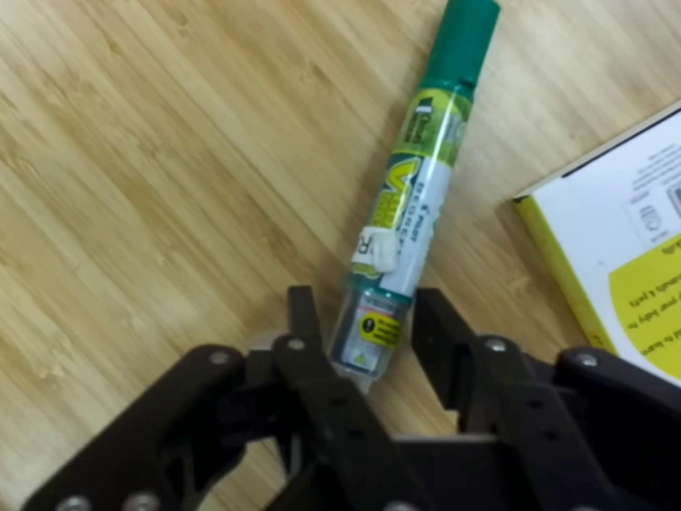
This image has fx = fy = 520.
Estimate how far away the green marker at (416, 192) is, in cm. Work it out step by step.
Physical span ≈ 2.0 cm
Edge pixels: (382, 181), (443, 201)
Apparent span = √((443 − 382)² + (201 − 181)²) = 64 px
Distance from the camera = focal length × physical span / apparent span = 520 × 2.0 / 64 = 16.2 cm
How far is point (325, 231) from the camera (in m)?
0.179
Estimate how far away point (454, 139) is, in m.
0.161
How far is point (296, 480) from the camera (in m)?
0.089
